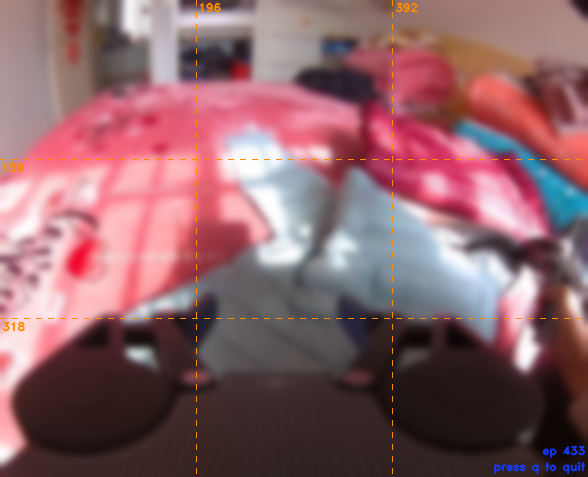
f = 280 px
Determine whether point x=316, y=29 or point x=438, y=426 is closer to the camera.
Point x=438, y=426.
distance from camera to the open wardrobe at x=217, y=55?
Approximately 203.0 centimeters.
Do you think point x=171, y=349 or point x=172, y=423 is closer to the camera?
Point x=172, y=423.
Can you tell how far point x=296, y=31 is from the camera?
Approximately 188.7 centimeters.
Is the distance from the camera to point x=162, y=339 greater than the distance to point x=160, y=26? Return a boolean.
False
